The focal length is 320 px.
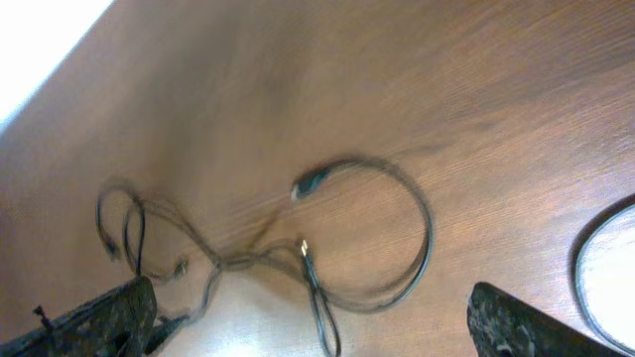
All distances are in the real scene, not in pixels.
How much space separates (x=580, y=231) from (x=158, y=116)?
1.738 ft

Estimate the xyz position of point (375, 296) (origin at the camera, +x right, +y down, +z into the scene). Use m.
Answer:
(0.070, 0.135, 0.368)

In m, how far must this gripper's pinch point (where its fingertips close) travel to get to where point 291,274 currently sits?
0.332

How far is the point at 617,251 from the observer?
272 millimetres

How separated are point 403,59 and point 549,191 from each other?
0.605 ft

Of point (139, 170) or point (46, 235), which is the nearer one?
point (139, 170)

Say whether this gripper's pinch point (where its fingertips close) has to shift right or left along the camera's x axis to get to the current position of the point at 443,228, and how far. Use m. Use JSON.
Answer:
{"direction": "right", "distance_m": 0.132}

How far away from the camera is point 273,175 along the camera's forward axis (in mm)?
407

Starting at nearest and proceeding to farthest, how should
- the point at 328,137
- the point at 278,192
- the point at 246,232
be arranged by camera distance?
the point at 328,137 < the point at 278,192 < the point at 246,232

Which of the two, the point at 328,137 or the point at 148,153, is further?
the point at 148,153

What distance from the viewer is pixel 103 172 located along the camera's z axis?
55.2cm

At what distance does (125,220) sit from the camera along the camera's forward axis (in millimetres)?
543

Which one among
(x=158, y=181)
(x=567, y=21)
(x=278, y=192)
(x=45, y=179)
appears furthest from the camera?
(x=45, y=179)

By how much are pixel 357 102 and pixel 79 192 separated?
54.7cm

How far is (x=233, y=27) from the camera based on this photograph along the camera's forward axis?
1.339 feet

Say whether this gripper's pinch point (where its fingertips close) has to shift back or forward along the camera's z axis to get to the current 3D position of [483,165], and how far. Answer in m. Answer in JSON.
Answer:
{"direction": "forward", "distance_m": 0.212}

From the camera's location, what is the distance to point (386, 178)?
0.348 meters

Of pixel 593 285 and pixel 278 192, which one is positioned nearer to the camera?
pixel 593 285

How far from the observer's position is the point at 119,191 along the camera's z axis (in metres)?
0.540

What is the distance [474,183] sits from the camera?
0.312 meters

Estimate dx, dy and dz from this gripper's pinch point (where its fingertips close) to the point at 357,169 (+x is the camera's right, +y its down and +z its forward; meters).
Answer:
(0.048, -0.045, 0.265)

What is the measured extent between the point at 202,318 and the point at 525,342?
0.506 meters

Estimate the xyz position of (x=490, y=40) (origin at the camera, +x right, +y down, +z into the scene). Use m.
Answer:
(0.162, -0.126, 0.293)

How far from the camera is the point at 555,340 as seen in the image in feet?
0.206

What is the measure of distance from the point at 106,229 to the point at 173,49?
341 millimetres

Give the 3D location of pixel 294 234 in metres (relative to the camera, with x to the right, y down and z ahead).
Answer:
(-0.026, 0.071, 0.404)

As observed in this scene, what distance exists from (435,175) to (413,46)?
0.431ft
